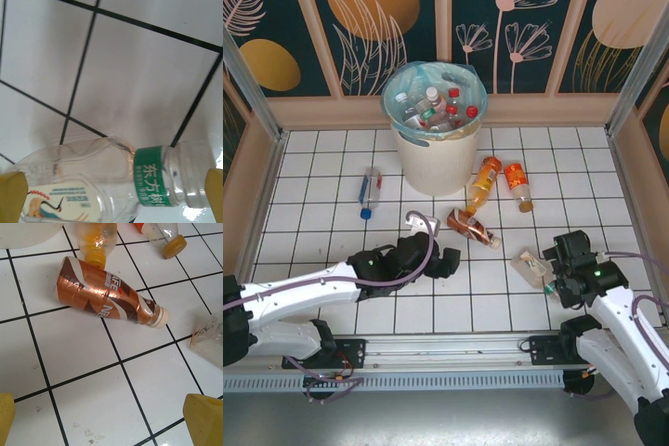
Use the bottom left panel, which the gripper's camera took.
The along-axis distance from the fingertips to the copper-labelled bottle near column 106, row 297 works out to 15.4 centimeters.
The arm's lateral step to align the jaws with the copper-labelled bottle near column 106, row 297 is 1.0 centimeters to the right.
